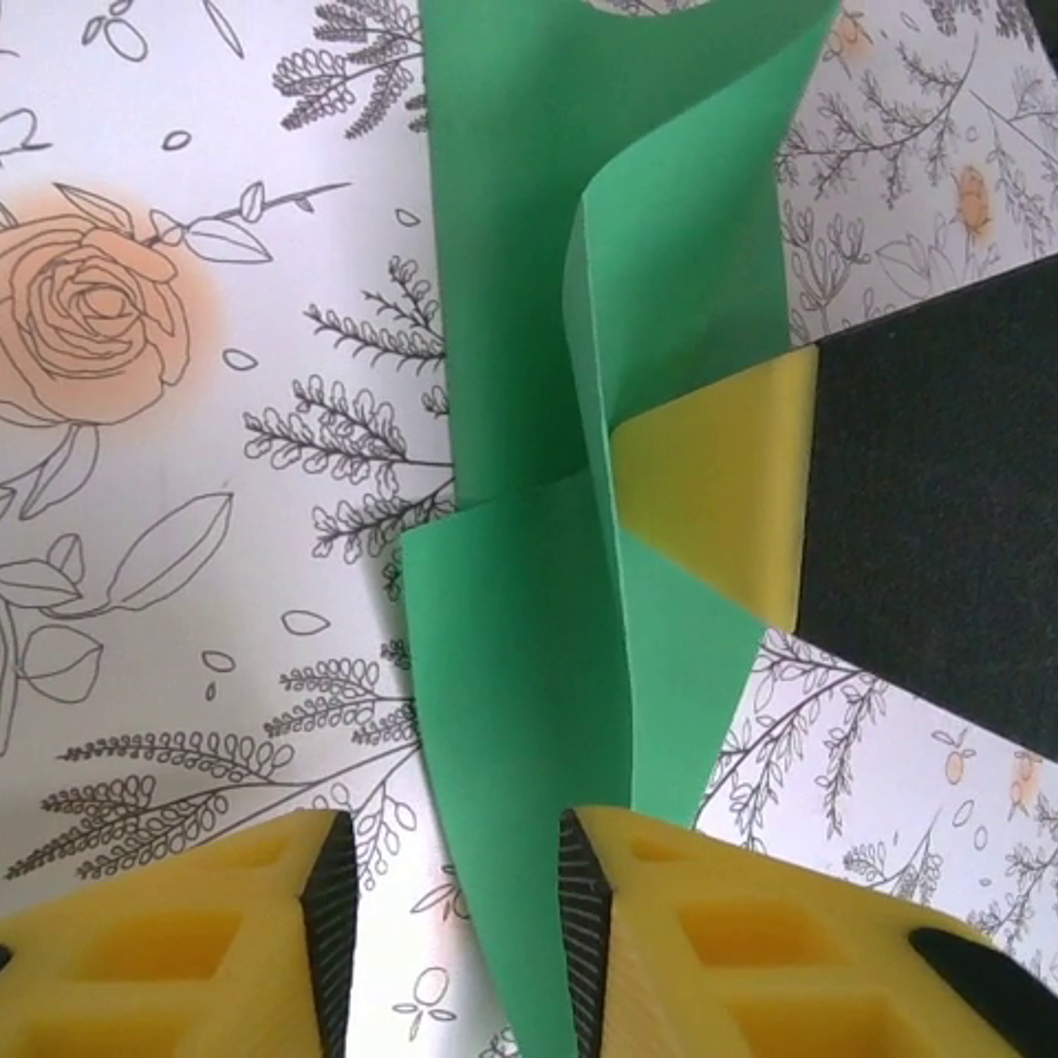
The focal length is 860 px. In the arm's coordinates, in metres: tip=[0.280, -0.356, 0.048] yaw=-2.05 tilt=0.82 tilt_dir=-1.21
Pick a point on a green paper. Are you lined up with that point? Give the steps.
Green paper: at (633, 247)
Going straight down, the gripper lands at: (326, 801)
Error right in the picture ≈ 0.052 m
Error up in the picture ≈ 0.088 m
Picture right, in the arm's axes = (cos(yaw), sin(yaw)) = (cos(-2.05), sin(-2.05)) = (-0.461, -0.887)
Picture up, in the arm's axes = (-sin(yaw), cos(yaw)) = (0.887, -0.461)
Move = error right × picture right + error up × picture up = 0.052 × (-0.461, -0.887) + 0.088 × (0.887, -0.461) = (0.054, -0.087) m
New position = tip + move = (0.280, -0.356) + (0.054, -0.087) = (0.334, -0.443) m
Length of the move = √(0.054² + (-0.087)²) = 0.102 m
Lined up (within 0.02 m)? 0.102 ≥ 0.02, so no
